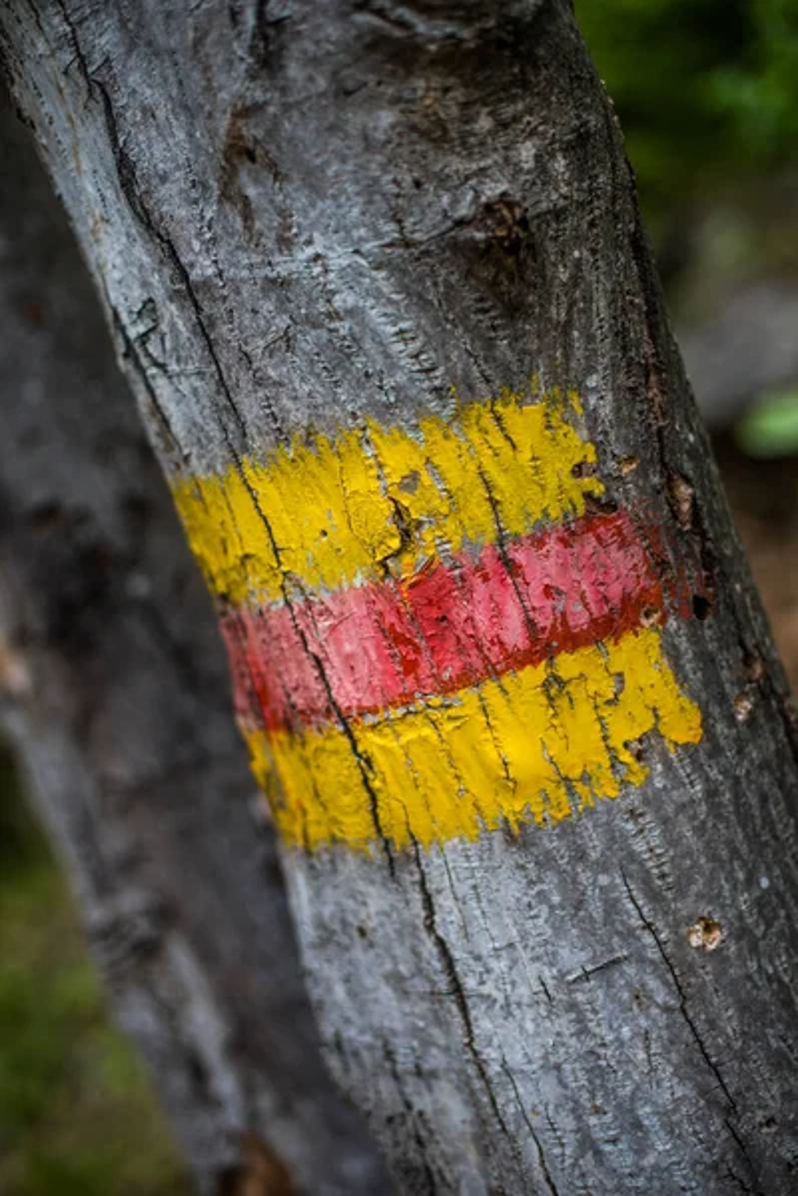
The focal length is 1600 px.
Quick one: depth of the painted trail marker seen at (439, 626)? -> Its depth is about 39.5 cm.
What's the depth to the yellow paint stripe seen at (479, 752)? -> Somewhere near 39.9 cm.
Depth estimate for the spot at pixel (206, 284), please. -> I'd estimate 39.1 cm.
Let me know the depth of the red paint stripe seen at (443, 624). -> 39.4 cm, roughly.
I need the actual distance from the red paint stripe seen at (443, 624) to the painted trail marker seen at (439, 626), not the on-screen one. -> Approximately 0.1 cm.
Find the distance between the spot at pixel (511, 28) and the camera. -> 36.5 cm or so.
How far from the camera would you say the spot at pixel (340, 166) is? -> About 37.0 cm from the camera.
